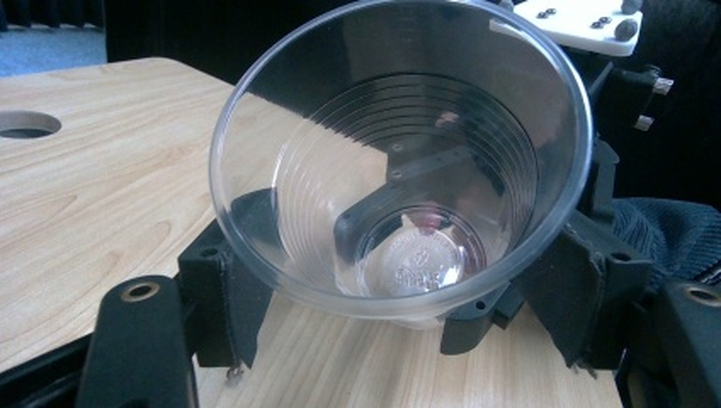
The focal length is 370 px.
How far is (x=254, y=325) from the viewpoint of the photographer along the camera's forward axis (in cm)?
8.6

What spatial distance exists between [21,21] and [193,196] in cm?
226.0

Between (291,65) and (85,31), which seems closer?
(291,65)

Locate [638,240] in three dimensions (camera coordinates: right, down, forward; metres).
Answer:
(0.208, 0.027, 0.275)

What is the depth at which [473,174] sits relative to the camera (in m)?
0.134

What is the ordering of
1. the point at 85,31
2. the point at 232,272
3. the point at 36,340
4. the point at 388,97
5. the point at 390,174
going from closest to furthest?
the point at 232,272 → the point at 388,97 → the point at 390,174 → the point at 36,340 → the point at 85,31

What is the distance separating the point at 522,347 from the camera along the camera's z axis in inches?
10.83

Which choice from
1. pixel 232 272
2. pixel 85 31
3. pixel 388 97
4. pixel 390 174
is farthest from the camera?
pixel 85 31

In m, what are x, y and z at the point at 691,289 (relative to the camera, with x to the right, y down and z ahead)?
(0.059, 0.015, 0.065)

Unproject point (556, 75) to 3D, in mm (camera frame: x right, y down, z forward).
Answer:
(42, -28, 79)

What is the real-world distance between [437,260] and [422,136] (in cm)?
5.3

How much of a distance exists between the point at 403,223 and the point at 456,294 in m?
0.101

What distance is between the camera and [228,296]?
0.244 feet

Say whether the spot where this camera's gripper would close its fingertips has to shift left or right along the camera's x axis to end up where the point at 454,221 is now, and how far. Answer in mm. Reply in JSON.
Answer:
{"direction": "right", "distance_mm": 30}

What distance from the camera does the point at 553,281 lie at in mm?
86

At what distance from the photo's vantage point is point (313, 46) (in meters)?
0.106

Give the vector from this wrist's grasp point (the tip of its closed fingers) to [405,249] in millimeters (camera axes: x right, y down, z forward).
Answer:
(10, 12, 48)

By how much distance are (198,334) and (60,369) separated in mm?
21

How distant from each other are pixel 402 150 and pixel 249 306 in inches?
3.42

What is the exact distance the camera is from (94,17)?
200.8cm

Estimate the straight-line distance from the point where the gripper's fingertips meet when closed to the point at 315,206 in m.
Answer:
0.032

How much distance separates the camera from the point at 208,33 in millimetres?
1190

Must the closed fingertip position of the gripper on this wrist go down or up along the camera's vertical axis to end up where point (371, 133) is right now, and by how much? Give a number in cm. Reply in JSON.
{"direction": "up", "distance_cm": 3.4}

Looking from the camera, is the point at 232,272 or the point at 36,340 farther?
the point at 36,340

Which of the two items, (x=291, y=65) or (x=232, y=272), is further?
(x=291, y=65)

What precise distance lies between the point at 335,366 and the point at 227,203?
16.6cm

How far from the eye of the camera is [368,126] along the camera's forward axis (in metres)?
0.136
